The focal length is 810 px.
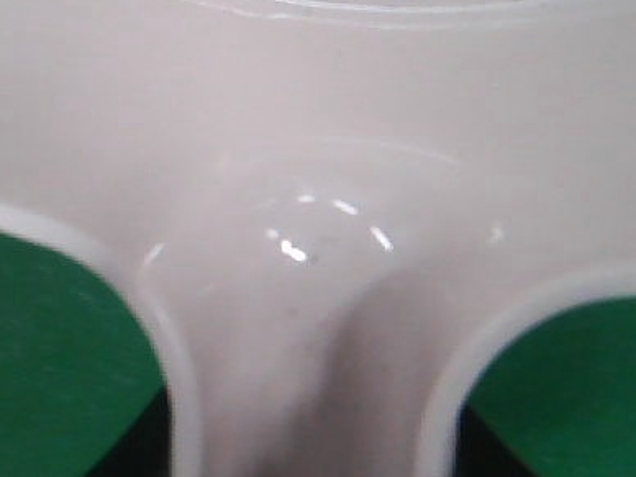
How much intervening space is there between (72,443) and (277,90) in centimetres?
12.9

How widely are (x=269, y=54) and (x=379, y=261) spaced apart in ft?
0.121

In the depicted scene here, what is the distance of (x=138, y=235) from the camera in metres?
0.105

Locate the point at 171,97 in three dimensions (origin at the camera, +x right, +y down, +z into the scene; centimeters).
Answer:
(-2.1, -2.0, 11.4)

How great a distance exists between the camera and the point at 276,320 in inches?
3.99

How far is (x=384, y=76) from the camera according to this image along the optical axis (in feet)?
0.387

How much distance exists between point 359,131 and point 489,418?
9.1 cm

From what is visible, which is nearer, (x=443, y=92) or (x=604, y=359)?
(x=443, y=92)

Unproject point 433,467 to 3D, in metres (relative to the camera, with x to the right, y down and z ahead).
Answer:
(0.014, 0.029, 0.103)

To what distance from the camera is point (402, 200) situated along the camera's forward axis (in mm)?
110

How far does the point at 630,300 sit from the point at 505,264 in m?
0.060

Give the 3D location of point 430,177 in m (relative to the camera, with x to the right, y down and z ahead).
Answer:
(0.015, -0.008, 0.110)

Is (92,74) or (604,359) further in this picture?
(604,359)

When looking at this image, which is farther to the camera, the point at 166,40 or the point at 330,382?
the point at 166,40

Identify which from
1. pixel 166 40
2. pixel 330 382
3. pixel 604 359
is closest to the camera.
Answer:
pixel 330 382

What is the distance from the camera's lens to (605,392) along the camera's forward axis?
0.171 meters

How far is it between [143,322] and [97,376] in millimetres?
97

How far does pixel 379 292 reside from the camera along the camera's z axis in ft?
0.339

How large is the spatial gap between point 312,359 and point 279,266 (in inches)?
0.52

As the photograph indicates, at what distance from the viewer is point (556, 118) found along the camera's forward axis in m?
0.111

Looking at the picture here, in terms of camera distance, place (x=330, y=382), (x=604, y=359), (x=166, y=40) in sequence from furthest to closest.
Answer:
(x=604, y=359), (x=166, y=40), (x=330, y=382)

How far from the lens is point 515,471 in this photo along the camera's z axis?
0.309 ft

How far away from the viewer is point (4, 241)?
0.577 feet
